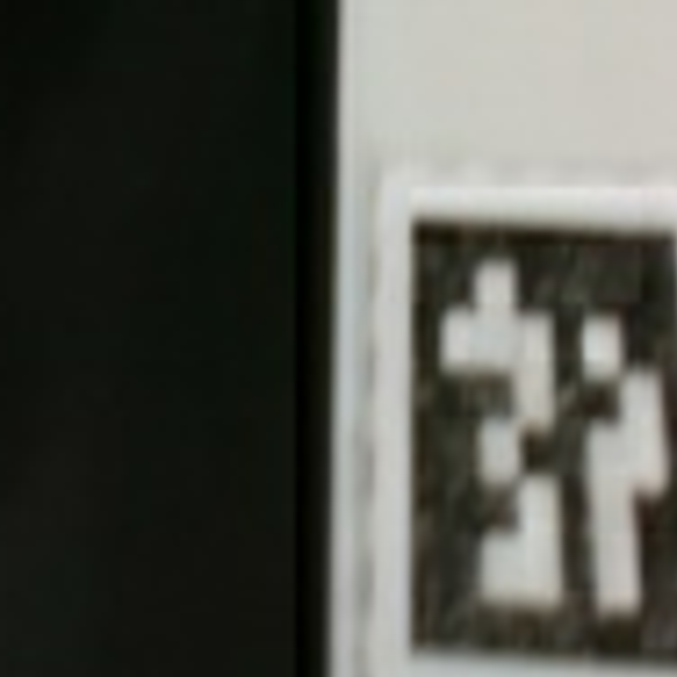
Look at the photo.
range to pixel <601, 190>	8.3cm
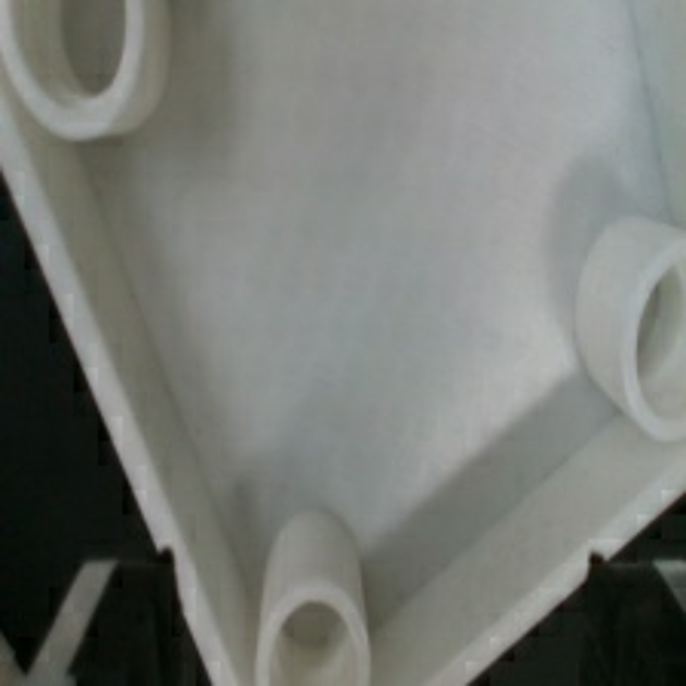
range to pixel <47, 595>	15.8cm
